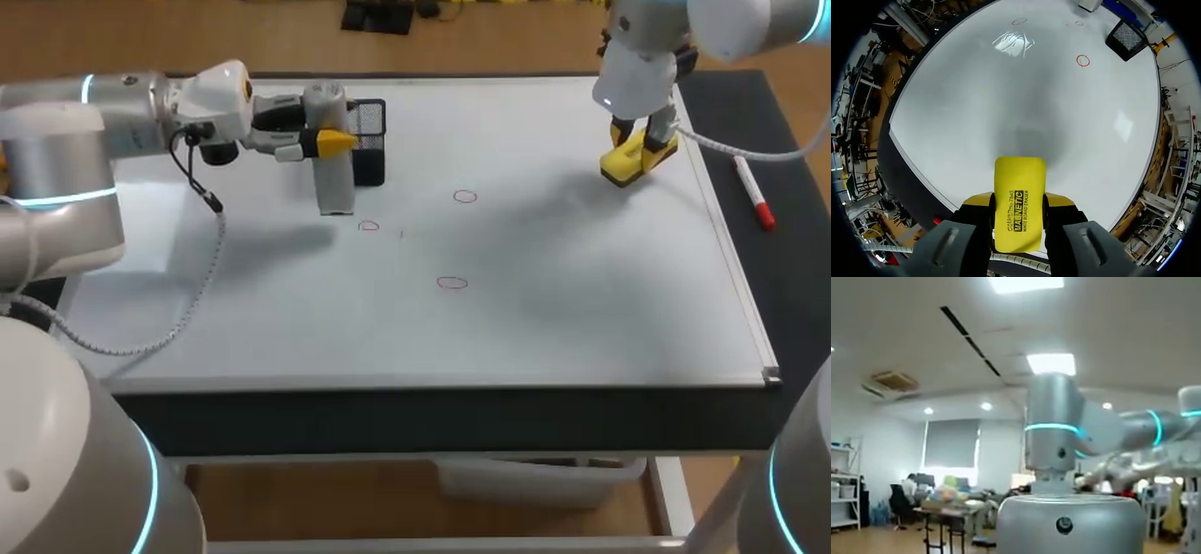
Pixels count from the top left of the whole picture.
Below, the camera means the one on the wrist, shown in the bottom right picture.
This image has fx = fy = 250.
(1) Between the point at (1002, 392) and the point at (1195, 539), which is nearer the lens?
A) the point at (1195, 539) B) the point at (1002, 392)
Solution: A) the point at (1195, 539)
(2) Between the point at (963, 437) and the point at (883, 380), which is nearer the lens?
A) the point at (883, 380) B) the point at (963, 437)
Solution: A) the point at (883, 380)
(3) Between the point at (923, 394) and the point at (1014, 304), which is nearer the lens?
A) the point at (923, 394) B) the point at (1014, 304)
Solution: B) the point at (1014, 304)
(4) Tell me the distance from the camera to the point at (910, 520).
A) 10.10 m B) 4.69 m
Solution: B) 4.69 m
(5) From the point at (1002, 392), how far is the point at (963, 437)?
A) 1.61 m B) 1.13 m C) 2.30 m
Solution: A) 1.61 m
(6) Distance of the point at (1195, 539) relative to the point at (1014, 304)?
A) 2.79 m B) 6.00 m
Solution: A) 2.79 m
